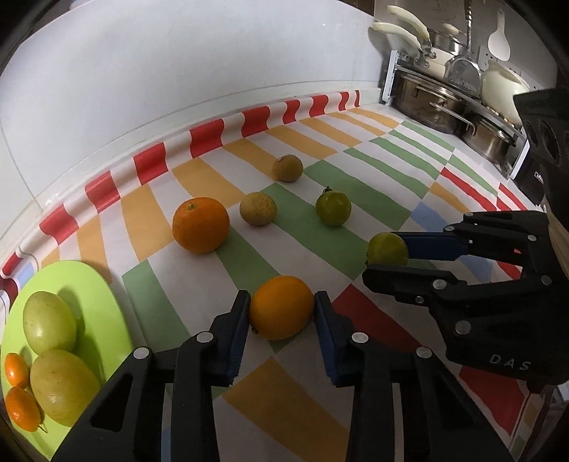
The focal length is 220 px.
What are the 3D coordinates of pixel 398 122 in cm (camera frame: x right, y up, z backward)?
(22.6, 23.2, -33.3)

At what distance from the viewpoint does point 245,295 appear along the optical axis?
11.2 cm

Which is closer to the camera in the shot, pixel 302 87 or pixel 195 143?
pixel 195 143

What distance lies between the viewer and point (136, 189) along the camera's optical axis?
0.204m

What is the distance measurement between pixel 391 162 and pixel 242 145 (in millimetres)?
194

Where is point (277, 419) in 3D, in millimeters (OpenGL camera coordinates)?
(-2, -94, -87)

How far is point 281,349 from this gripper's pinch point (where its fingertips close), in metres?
0.032

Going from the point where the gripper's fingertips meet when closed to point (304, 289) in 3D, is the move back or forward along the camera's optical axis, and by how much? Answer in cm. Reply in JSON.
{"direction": "back", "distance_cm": 1.9}

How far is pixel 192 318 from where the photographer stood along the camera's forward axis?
0.401 ft

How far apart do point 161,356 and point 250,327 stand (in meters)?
0.061

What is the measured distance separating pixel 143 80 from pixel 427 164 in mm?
382

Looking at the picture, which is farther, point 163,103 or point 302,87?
point 302,87

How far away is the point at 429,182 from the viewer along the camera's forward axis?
0.225 m

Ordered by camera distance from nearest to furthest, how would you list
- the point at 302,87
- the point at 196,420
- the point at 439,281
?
the point at 196,420 < the point at 439,281 < the point at 302,87

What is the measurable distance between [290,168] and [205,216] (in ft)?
0.318

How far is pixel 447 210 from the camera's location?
19.3cm

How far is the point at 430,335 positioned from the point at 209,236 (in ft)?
0.545

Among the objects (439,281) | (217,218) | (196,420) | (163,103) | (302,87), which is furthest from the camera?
(302,87)

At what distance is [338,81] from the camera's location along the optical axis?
34.2 centimetres

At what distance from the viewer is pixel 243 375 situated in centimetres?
10.3

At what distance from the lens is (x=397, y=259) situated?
11.8 cm

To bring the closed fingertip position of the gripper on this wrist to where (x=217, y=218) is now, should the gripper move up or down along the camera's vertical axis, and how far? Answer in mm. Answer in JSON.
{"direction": "up", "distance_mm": 51}

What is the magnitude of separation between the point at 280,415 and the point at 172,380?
0.062 metres

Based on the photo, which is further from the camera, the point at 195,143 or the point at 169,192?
the point at 195,143

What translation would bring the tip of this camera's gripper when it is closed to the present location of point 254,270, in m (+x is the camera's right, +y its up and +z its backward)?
(-0.018, 0.015, -0.015)

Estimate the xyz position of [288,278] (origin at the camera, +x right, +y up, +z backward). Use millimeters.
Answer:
(3, -19, -114)

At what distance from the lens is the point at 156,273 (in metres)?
0.141
